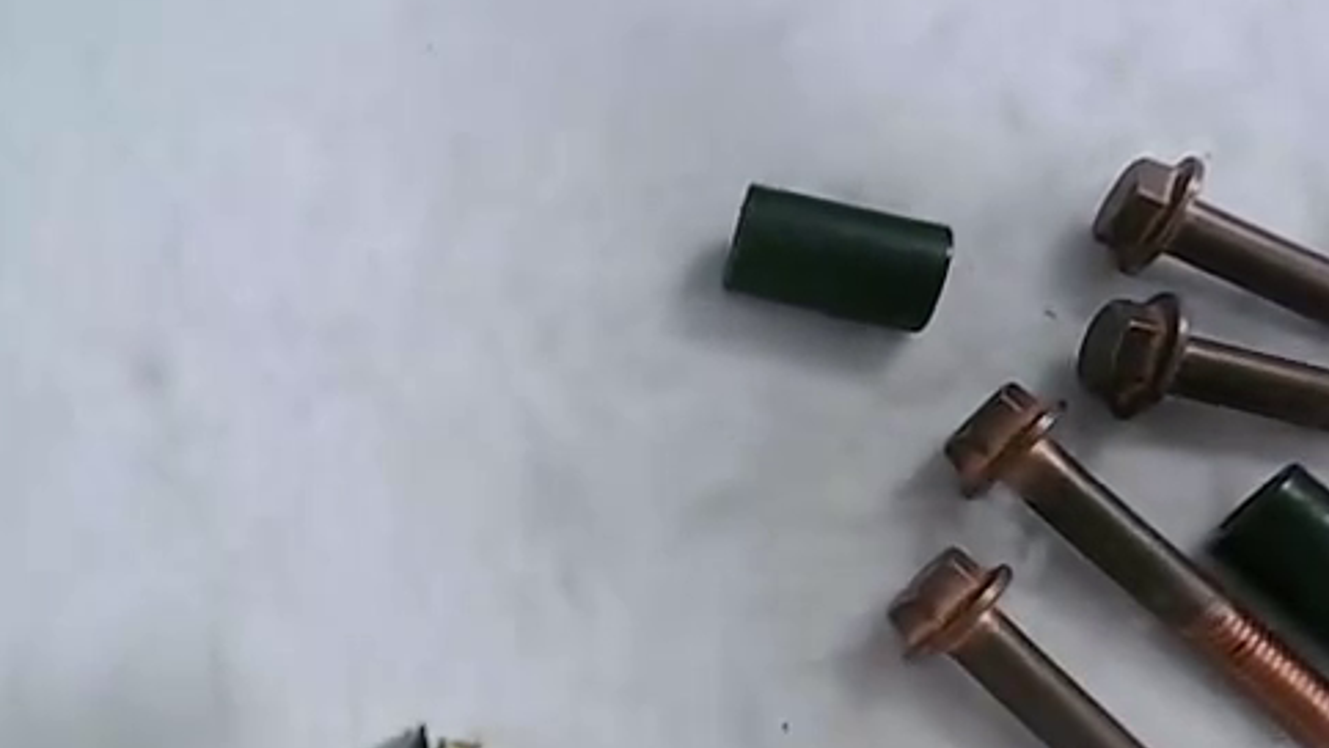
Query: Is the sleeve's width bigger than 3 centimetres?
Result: no
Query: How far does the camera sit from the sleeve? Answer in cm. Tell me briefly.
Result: Around 18.5 centimetres.
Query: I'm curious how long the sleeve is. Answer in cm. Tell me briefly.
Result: Looks like 3.1 centimetres.
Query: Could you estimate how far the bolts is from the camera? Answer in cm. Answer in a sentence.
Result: That's 16.7 centimetres.
